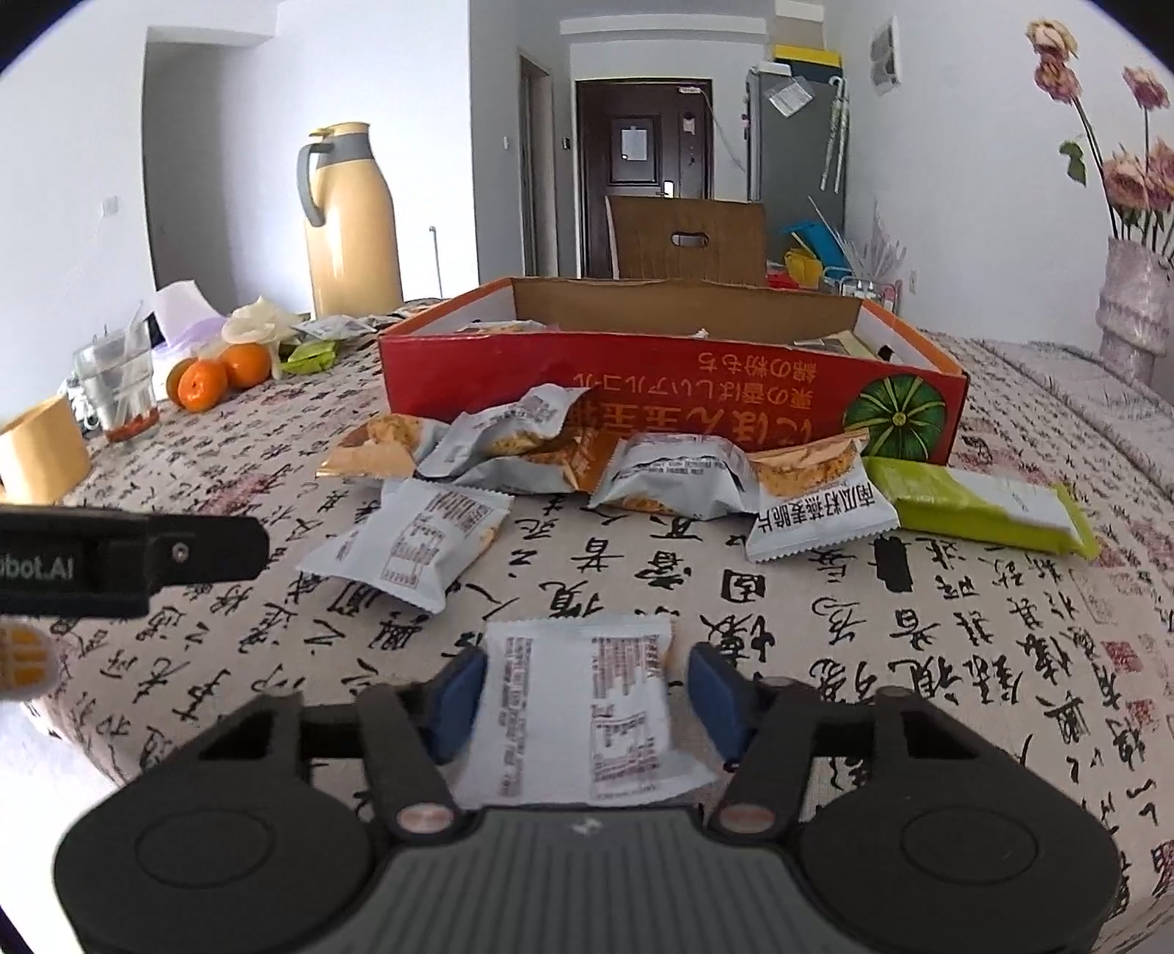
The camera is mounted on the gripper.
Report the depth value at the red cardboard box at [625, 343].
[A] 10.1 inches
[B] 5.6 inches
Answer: A
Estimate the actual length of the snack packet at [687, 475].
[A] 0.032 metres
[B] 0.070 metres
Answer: B
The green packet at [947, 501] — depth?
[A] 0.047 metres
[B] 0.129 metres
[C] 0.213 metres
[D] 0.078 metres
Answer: C
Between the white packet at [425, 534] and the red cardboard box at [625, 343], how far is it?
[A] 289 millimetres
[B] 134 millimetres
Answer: B
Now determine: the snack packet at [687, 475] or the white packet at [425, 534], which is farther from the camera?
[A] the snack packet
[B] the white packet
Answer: A
